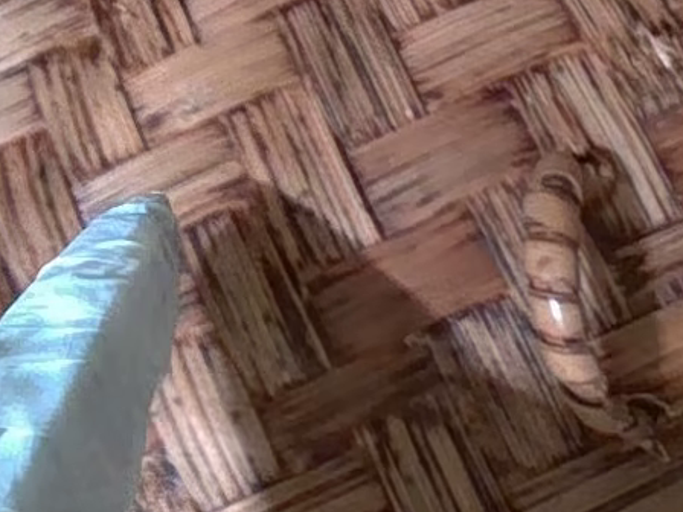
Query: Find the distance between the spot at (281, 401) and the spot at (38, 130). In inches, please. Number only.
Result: 2.3
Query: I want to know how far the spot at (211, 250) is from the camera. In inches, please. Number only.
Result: 5.7
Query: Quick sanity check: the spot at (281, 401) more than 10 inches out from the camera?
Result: No.
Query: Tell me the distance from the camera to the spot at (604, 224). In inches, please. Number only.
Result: 5.3
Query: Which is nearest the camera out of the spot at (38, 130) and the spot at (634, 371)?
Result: spot at (634, 371)
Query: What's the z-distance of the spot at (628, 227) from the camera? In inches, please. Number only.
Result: 5.3
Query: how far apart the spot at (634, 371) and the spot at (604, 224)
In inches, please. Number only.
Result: 0.8
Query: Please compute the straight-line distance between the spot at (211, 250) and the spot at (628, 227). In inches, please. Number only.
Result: 2.4
